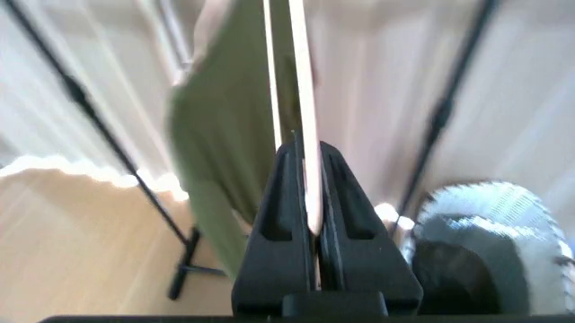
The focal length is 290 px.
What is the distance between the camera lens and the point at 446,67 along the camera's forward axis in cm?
74.9

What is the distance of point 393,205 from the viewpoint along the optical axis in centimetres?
126.8

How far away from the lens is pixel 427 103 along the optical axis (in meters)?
0.846

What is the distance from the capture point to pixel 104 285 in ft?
3.630

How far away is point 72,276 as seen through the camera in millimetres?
1138

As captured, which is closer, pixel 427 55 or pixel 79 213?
pixel 427 55

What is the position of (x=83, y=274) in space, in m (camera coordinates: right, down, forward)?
(-0.803, 0.436, 1.138)

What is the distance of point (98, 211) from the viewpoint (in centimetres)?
129.8

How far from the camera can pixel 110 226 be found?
49.19 inches

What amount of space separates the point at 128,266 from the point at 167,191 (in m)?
0.331

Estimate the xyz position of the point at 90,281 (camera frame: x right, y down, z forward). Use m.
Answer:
(-0.763, 0.457, 1.121)

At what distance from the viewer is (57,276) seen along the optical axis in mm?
1141

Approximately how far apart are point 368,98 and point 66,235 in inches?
52.65

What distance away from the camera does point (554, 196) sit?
1.031 m

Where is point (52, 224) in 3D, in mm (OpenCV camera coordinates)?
(-1034, 270, 1274)

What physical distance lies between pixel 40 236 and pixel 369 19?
151.8 centimetres

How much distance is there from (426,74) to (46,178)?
67.02 inches

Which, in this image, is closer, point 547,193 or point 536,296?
point 536,296

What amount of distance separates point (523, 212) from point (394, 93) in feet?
1.521

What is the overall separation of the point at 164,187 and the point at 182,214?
6.40 inches

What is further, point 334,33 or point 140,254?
point 140,254
